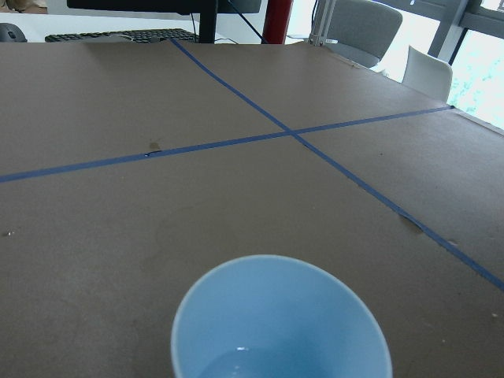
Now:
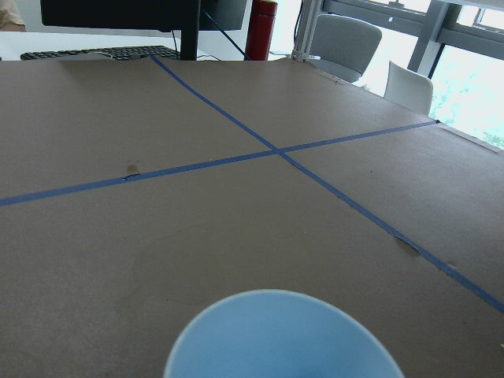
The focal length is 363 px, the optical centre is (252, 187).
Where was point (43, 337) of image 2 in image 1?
[79, 288]
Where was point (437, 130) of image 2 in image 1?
[451, 115]
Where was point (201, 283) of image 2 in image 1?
[216, 249]
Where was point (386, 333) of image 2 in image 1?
[384, 299]
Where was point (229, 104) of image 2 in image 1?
[245, 87]
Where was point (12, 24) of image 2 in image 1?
[36, 7]
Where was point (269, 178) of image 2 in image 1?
[282, 158]
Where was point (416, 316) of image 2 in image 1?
[414, 286]
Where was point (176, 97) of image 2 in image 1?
[194, 79]
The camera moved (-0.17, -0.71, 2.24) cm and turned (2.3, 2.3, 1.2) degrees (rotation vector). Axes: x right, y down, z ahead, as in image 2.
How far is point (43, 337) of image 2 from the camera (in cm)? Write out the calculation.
Match in image 1: (79, 288)
Lens distortion: small
Without the rotation = (79, 288) rotated by (-2.3, -2.3, -1.2) degrees = (61, 310)
Shift in y = 310 - 337 = -27 px
Pixels from centre = 310 - 187 = 123 px
Depth = (focal length · move down - pixels from centre · move ahead) / shift = (363 · (-0.71) - 123 · 2.24) / (-27) = (-257.73 - 275.52) / (-27) = -533.25 / (-27) = 19.8 cm
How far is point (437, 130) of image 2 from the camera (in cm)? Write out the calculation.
Match in image 1: (451, 115)
Lens distortion: small
Without the rotation = (451, 115) rotated by (-2.3, -2.3, -1.2) degrees = (430, 127)
Shift in x = 430 - 437 = -7 px, too small to triangulate
Depth by eye ≈ 64.8 cm
